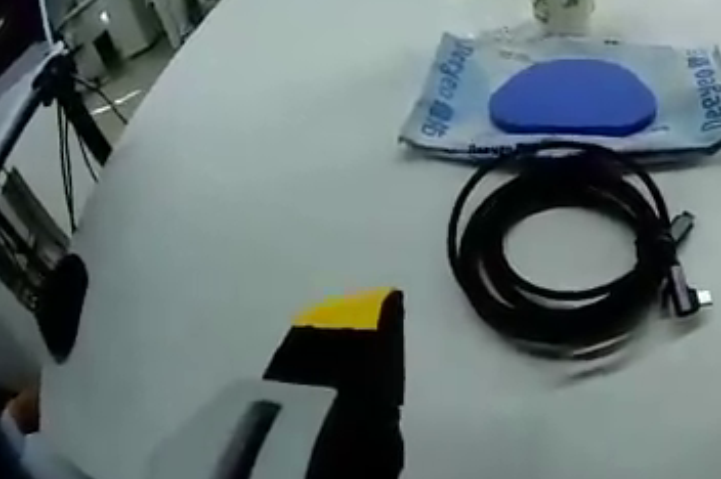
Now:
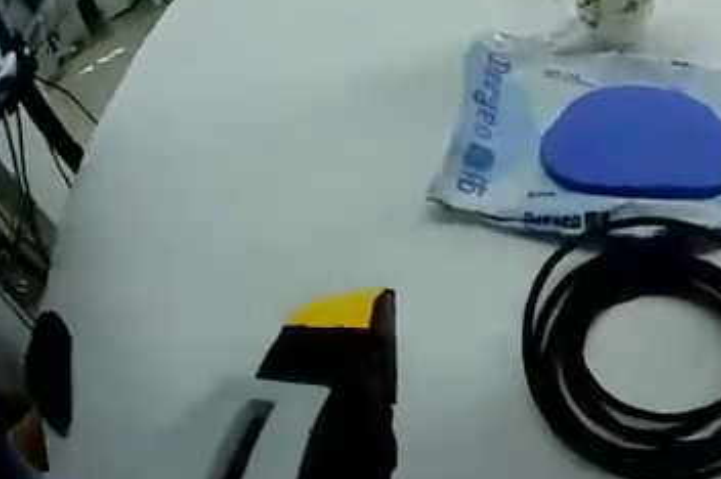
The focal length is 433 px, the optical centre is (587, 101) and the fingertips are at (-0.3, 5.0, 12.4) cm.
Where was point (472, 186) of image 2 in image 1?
[434, 130]
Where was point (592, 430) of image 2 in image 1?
[508, 307]
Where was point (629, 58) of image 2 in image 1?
[570, 41]
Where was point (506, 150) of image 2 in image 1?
[463, 106]
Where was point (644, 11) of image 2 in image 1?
[585, 5]
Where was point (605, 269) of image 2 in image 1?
[523, 185]
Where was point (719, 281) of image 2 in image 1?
[621, 189]
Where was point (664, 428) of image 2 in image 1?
[568, 304]
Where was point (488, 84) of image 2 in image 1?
[453, 62]
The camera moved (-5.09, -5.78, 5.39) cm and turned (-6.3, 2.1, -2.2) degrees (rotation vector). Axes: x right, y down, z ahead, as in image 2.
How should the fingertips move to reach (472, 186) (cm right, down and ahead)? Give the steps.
Match in image 1: (434, 130)
Lens distortion: small
Without the rotation = (434, 130) rotated by (6.3, -2.1, 2.2) degrees = (416, 76)
Disparity in y = 76 - 186 = -110 px
Pixels from centre = 76 - 101 = -25 px
Depth = (focal length × move down - pixels from centre × move ahead) / disparity = (433 × (-5.78) - (-25) × 5.39) / (-110) = (-2502.74 - (-134.75)) / (-110) = -2367.99 / (-110) = 21.5 cm
Right of the camera ≈ -5.9 cm
Down from the camera ≈ 4.4 cm
From the fingertips = (right, down, depth) - fingertips = (-5.9, 4.4, 21.5) - (-0.3, 5.0, 12.4) = (-5.6, -0.6, 9.1) cm
If I closed now, would that point be between the fingertips? no
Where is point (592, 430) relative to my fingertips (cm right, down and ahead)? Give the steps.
Match in image 1: (508, 307)
Lens distortion: too large to triangulate
Depth ≈ 13.1 cm
Right of the camera ≈ 0.2 cm
Down from the camera ≈ 12.7 cm
From the fingertips = (right, down, depth) - fingertips = (0.2, 12.7, 13.1) - (-0.3, 5.0, 12.4) = (0.5, 7.7, 0.7) cm
If I closed now, would that point be between the fingertips? no
